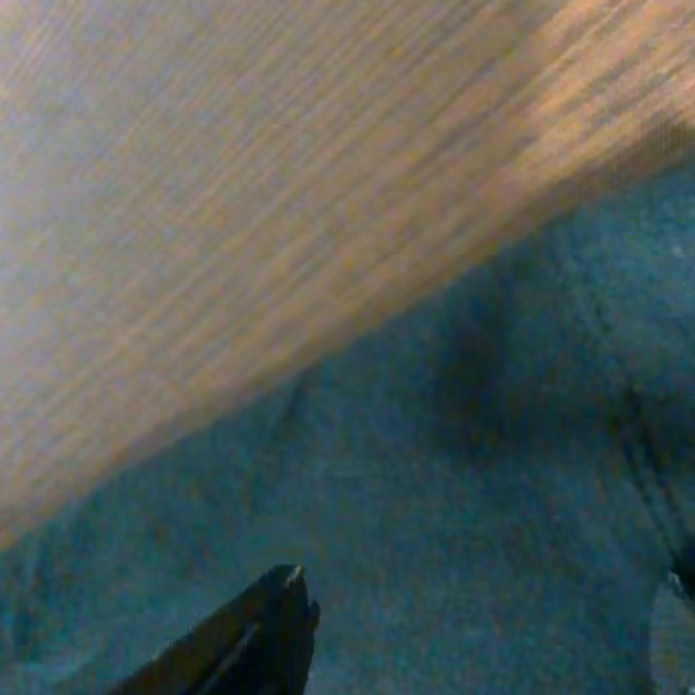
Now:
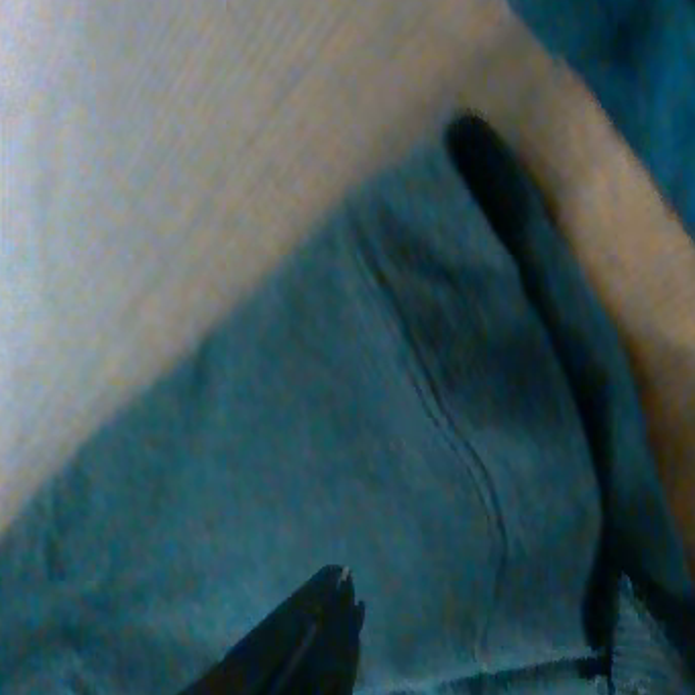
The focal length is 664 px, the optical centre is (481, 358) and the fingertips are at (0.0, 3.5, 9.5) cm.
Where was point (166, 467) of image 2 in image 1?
[214, 526]
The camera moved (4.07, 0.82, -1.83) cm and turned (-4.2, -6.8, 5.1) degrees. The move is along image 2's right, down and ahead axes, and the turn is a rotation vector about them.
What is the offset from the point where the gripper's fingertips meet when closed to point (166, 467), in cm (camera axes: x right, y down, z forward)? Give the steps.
In image 1: (214, 526)
Lens distortion: small
With the camera's turn undone = (214, 526) rotated by (4.2, 6.8, -5.1) degrees = (318, 488)
Parallax in x = 318 - 166 = 152 px
Pixels from centre = 318 - 481 = -163 px
Depth = (focal length · move right - pixels from centre · move ahead) / parallax = (664 · 4.07 - (-163) · (-1.83)) / 152 = (2702.48 - 298.29) / 152 = 2404.19 / 152 = 15.8 cm
Right of the camera = (x - centre x) · depth / focal length = (166 - 481) · 15.8 / 664 = -7.5 cm
Down from the camera = (y - centre y) · depth / focal length = (467 - 358) · 15.8 / 664 = 2.6 cm
From the fingertips = (right, down, depth) - fingertips = (-7.5, 2.6, 15.8) - (0.0, 3.5, 9.5) = (-7.5, -0.9, 6.3) cm
If I closed now, would that point be between the fingertips? no
